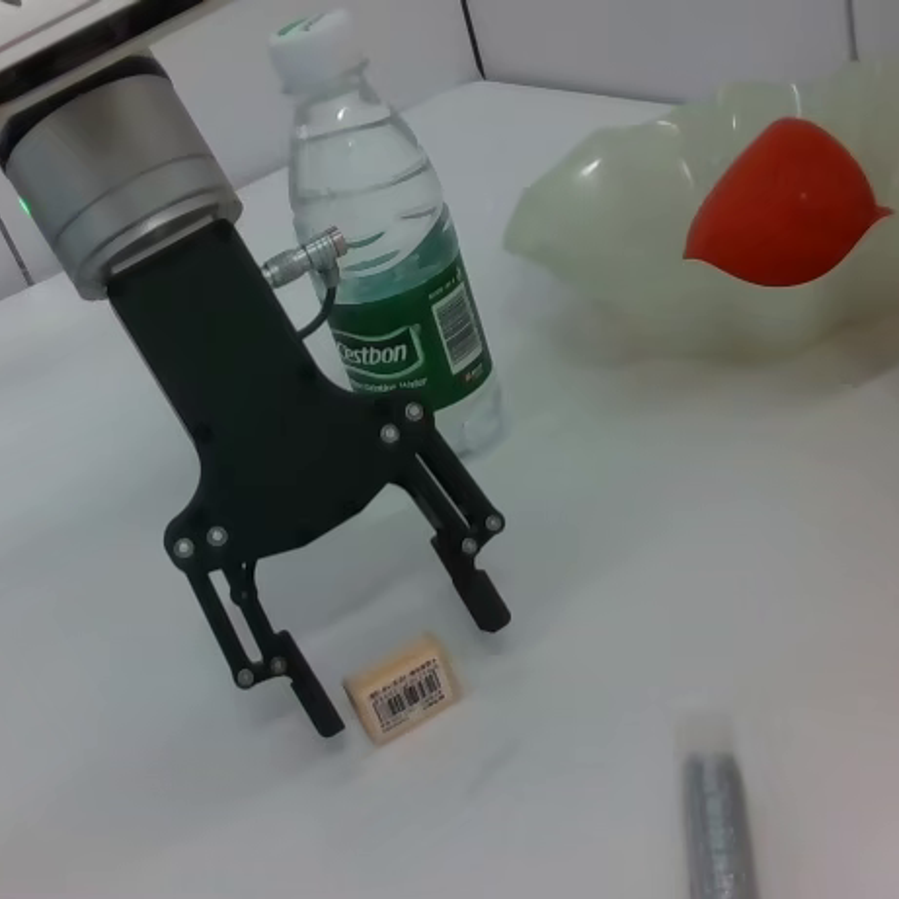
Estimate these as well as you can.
[request] i need the depth for the bottle
[reply] 443 mm
[request] Teleop here, how wide is the eraser so I can set the jaws?
[reply] 32 mm
[request] What's the distance from my viewpoint to the eraser?
[reply] 361 mm
